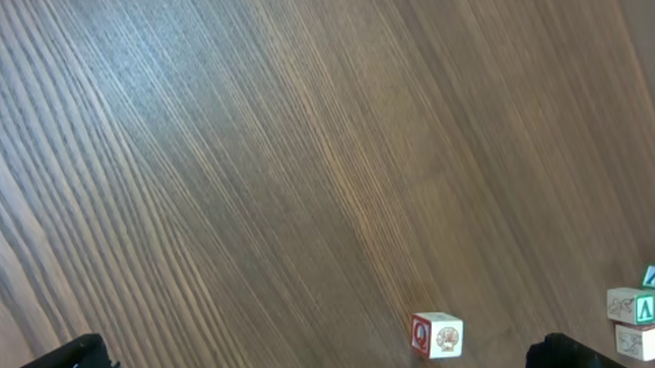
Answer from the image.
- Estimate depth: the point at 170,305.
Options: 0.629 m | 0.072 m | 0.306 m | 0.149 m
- 0.306 m
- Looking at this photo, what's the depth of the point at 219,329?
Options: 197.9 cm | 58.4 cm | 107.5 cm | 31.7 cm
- 31.7 cm
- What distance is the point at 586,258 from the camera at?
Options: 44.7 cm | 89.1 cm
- 44.7 cm
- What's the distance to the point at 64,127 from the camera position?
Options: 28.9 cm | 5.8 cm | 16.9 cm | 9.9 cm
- 28.9 cm
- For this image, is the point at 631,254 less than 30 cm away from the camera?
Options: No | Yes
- No
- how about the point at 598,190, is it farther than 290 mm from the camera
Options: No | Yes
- Yes
